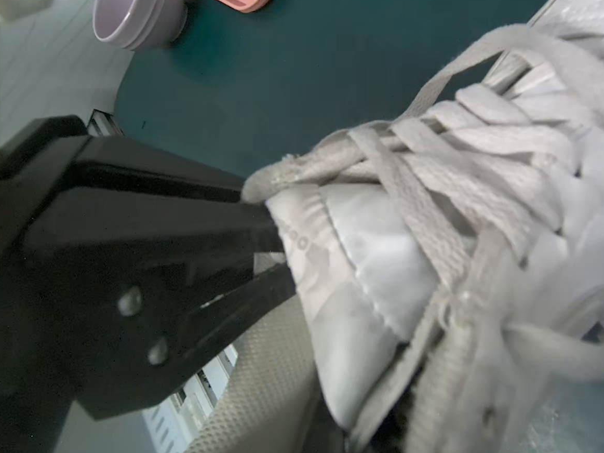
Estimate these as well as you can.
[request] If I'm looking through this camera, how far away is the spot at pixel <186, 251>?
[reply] Roughly 9.3 centimetres.
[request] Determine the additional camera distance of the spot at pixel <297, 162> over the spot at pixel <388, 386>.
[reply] I'd say 2.7 centimetres.
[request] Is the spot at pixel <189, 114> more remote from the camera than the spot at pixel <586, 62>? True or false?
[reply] True
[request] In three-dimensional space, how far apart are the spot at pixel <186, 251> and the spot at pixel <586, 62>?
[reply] ~11.3 centimetres
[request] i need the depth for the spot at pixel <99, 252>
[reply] 8.2 centimetres.
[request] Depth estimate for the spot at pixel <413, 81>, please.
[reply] That's 21.6 centimetres.
